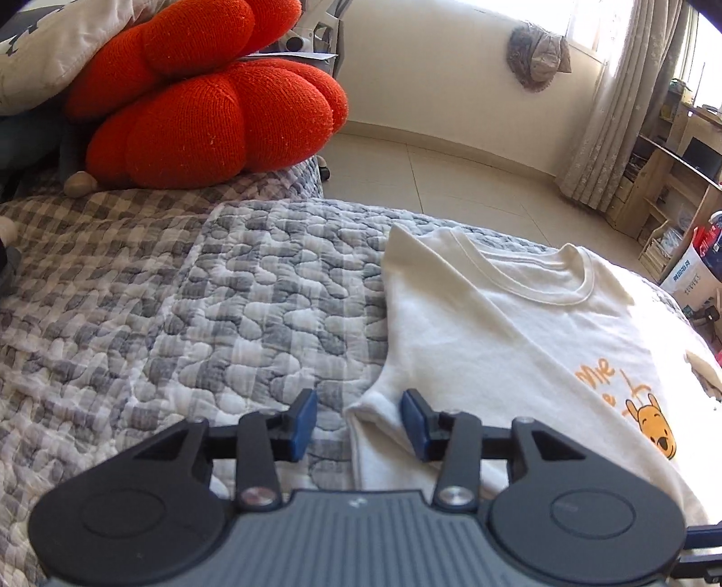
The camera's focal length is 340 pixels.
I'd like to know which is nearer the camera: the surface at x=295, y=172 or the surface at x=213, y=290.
The surface at x=213, y=290
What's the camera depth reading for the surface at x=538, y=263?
27.5 centimeters
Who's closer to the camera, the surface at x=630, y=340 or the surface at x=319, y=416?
The surface at x=319, y=416
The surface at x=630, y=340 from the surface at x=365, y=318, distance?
23.7 centimeters
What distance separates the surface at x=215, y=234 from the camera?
23.8 centimeters
